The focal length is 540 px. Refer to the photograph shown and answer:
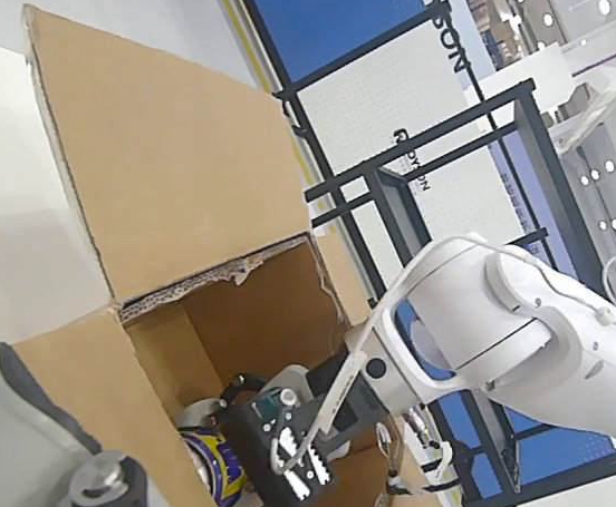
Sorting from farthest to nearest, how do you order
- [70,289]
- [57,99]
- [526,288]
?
[70,289], [526,288], [57,99]

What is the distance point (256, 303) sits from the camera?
54.6 centimetres

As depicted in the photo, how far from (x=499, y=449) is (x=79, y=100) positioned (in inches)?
41.72

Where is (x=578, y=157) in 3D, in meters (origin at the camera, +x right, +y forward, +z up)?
(3.289, 6.260, 1.218)

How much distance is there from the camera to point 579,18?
5742mm

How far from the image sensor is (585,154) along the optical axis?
620.5cm

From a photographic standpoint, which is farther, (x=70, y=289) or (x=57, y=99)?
(x=70, y=289)

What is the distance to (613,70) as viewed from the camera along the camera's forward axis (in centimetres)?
515.1

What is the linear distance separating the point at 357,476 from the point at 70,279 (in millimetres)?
288

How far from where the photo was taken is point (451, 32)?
3.12 meters

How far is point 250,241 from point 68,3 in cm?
198.0

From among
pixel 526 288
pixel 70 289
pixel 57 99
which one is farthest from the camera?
pixel 70 289

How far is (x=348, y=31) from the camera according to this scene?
10.987 feet

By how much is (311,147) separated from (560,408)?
126.11 inches

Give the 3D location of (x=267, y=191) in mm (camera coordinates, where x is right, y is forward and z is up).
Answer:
(-29, 412, 45)

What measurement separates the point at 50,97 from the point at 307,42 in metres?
3.45

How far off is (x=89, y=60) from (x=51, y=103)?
0.119 feet

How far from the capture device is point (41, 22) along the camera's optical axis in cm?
23.2

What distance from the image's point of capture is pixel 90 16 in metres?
2.10

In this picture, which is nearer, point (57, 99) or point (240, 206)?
point (57, 99)

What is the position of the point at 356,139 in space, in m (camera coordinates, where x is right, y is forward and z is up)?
(0.299, 3.367, 0.689)

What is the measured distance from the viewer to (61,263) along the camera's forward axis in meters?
0.46

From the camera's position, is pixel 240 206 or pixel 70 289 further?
pixel 70 289
